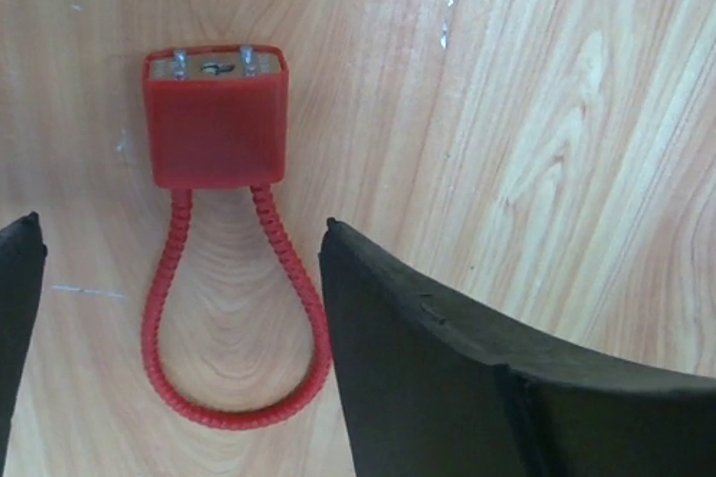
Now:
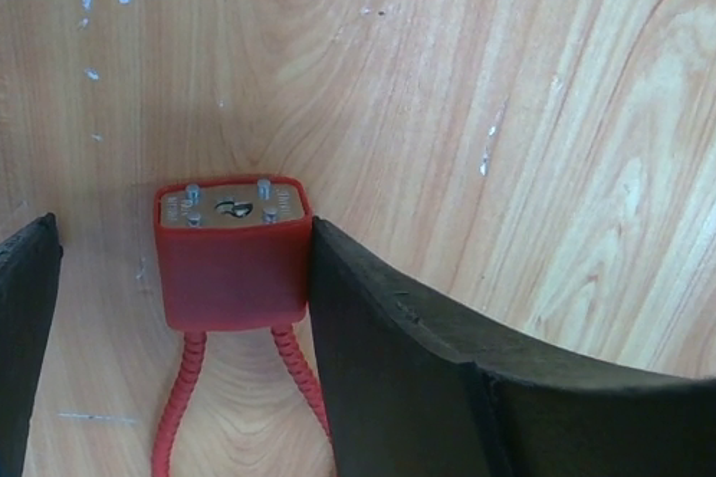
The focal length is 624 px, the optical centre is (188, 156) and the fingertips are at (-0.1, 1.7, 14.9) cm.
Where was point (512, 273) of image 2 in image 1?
[477, 153]
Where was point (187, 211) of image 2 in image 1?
[173, 70]
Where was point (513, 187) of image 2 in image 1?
[474, 61]
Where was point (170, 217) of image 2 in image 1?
[156, 74]
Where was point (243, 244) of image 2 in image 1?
[226, 98]
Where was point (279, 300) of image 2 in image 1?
[260, 159]
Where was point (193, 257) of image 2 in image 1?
[179, 110]
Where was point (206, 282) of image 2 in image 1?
[192, 136]
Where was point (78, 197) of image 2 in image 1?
[62, 68]
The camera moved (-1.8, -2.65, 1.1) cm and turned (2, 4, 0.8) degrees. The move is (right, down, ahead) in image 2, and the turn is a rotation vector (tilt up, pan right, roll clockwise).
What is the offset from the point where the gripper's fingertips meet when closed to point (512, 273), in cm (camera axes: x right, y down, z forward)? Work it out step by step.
Same point in image 1: (477, 153)
Lens distortion: small
Corrected for the turn = (477, 153) rotated by (-2, -4, -0.8) degrees = (426, 171)
Parallax in y = 171 - 273 = -102 px
Pixels from centre = 171 - 156 = 15 px
Depth = (focal length * move down - pixels from centre * move ahead) / parallax = (624 * (-2.65) - 15 * 1.1) / (-102) = (-1653.6 - 16.5) / (-102) = -1670.1 / (-102) = 16.4 cm
Right of the camera = (x - centre x) * depth / focal length = (512 - 188) * 16.4 / 624 = 8.5 cm
Down from the camera = (y - centre y) * depth / focal length = (273 - 156) * 16.4 / 624 = 3.1 cm
Offset = (right, down, depth) - fingertips = (8.5, 3.1, 16.4) - (-0.1, 1.7, 14.9) = (8.6, 1.4, 1.5) cm
Is that point where the fingertips would close? no
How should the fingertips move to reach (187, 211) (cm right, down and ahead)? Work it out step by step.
Same point in image 1: (173, 70)
Lens distortion: small
Corrected for the turn = (173, 70) rotated by (-2, -4, -0.8) degrees = (128, 92)
Parallax in y = 92 - 211 = -119 px
Pixels from centre = 92 - 156 = -64 px
Depth = (focal length * move down - pixels from centre * move ahead) / parallax = (624 * (-2.65) - (-64) * 1.1) / (-119) = (-1653.6 - (-70.4)) / (-119) = -1583.2 / (-119) = 13.3 cm
Right of the camera = (x - centre x) * depth / focal length = (187 - 188) * 13.3 / 624 = 0.0 cm
Down from the camera = (y - centre y) * depth / focal length = (211 - 156) * 13.3 / 624 = 1.2 cm
Offset = (right, down, depth) - fingertips = (0.0, 1.2, 13.3) - (-0.1, 1.7, 14.9) = (0.1, -0.5, -1.6) cm
Is that point where the fingertips would close? maybe
